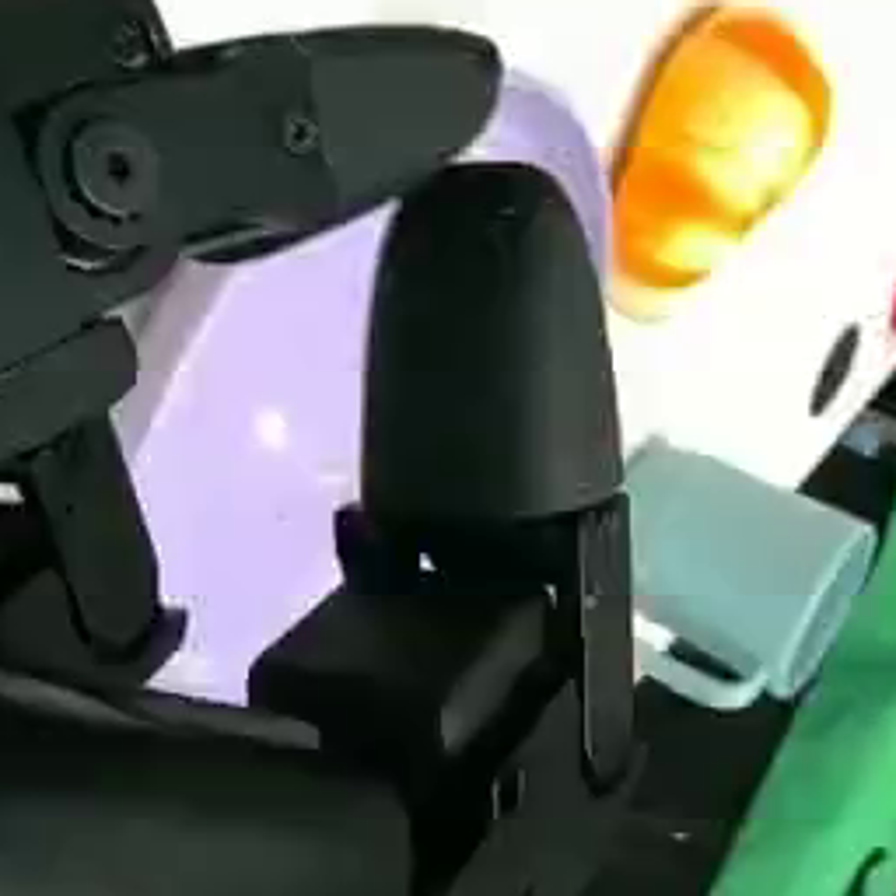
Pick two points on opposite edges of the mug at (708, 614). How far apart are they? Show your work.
True span ~ 9.2 cm
Opposite edges: (677, 692), (761, 484)
Span in the image = sqrt((761 - 677)**2 + (692 - 484)**2) = 224 px
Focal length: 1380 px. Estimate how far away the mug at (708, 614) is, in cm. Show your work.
Distance from the camera = focal length * true span / span in the image = 1380 * 9.2 / 224 = 56.7 cm
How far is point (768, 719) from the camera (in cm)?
101.2
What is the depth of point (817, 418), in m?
0.79
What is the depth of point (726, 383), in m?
0.62
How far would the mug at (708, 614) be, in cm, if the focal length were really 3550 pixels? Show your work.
Distance from the camera = focal length * true span / span in the image = 3550 * 9.2 / 224 = 145.8 cm
